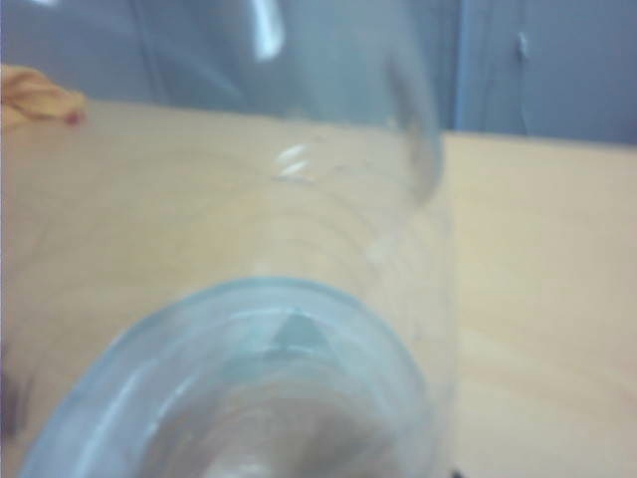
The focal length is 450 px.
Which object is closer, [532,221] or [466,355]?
[466,355]

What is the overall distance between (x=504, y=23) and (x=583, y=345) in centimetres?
154.3

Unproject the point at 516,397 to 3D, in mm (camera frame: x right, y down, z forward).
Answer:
(101, 84, 239)

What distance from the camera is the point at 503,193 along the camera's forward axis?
17.42 inches

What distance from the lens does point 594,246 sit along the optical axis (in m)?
0.353

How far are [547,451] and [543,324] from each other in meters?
0.091

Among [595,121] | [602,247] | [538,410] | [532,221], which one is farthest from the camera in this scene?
[595,121]

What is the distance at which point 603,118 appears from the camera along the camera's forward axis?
148.6cm

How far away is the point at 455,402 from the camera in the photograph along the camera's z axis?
0.240m

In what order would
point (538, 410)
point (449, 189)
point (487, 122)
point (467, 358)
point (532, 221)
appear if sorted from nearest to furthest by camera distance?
1. point (538, 410)
2. point (467, 358)
3. point (532, 221)
4. point (449, 189)
5. point (487, 122)

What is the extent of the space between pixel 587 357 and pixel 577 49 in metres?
1.509

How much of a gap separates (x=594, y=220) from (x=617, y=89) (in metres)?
1.336

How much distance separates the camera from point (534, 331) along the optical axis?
0.918 feet

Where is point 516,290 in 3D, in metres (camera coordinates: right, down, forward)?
(0.133, 0.036, 0.315)

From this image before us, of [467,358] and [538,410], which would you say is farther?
[467,358]

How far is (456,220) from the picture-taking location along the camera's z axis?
405 millimetres

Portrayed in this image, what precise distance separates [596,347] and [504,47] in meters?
1.538

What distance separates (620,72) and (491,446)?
5.189ft

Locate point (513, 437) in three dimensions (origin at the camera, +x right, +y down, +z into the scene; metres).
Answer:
(0.091, 0.097, 0.220)

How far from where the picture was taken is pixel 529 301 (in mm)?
304

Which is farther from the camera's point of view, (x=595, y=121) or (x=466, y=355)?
(x=595, y=121)

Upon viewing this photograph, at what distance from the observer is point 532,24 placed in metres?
1.479

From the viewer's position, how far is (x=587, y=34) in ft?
4.635
